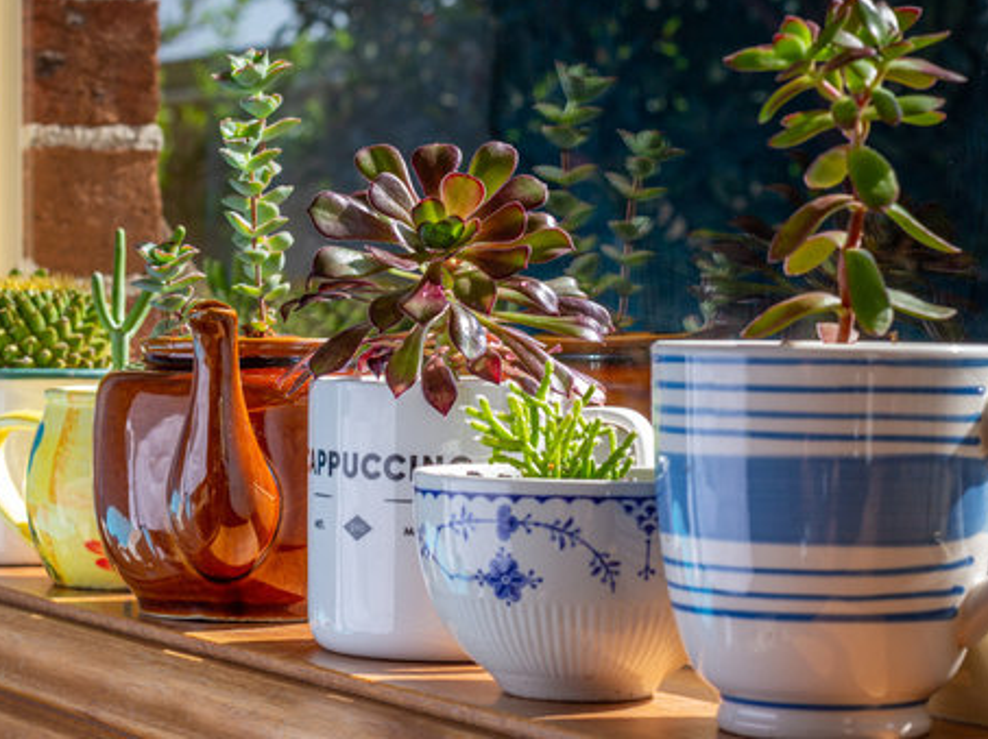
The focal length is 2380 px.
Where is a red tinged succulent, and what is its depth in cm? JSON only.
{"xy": [446, 273], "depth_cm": 83.1}
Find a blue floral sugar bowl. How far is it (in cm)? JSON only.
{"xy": [548, 580], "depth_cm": 74.5}
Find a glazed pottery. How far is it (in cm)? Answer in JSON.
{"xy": [208, 476], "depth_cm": 89.0}
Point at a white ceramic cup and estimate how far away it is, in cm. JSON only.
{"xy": [376, 513], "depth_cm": 83.7}
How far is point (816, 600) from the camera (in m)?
0.677
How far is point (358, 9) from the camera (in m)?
1.182
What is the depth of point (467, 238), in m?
0.822
